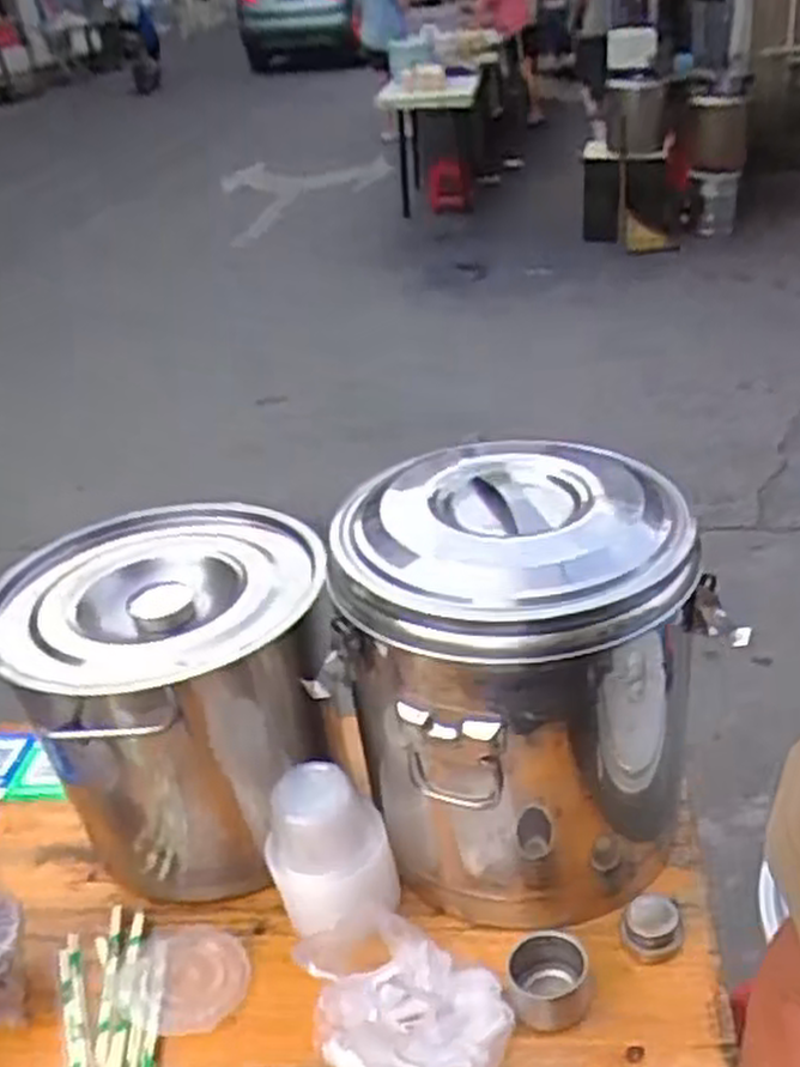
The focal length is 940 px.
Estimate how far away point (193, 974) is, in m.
0.879
